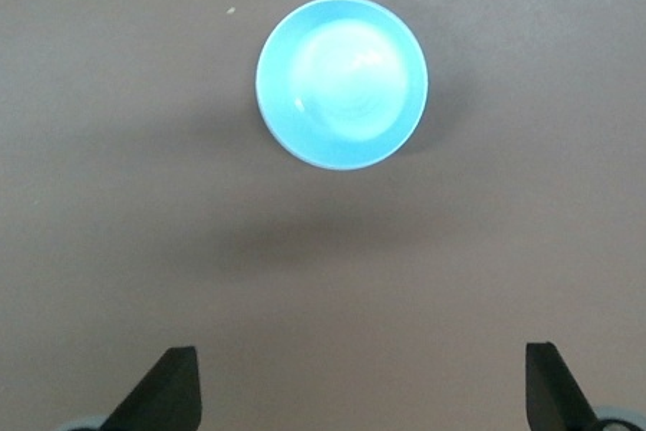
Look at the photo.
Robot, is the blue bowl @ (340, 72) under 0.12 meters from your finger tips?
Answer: no
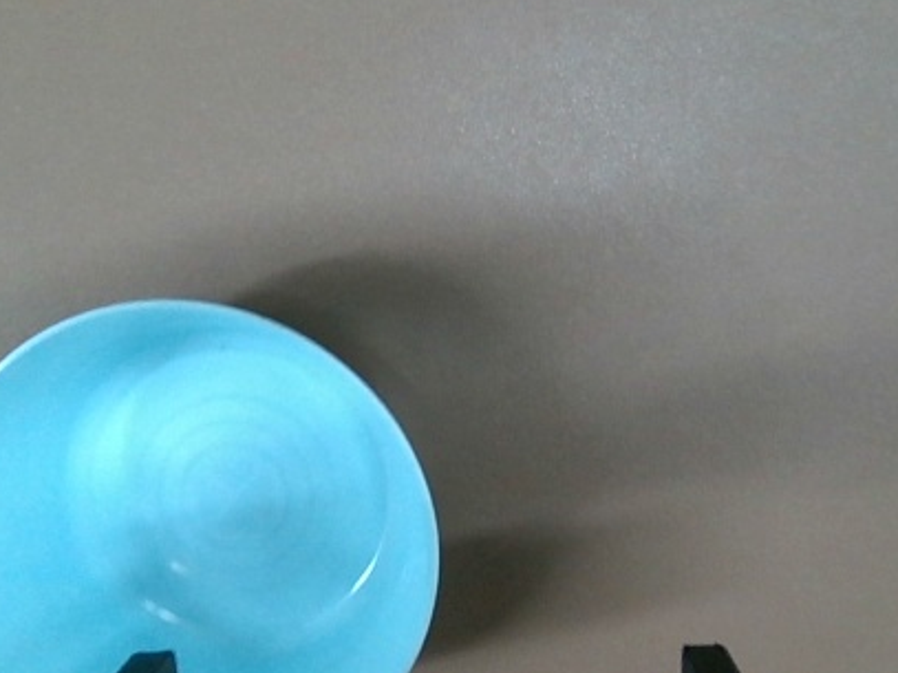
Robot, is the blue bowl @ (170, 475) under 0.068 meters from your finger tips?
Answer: no
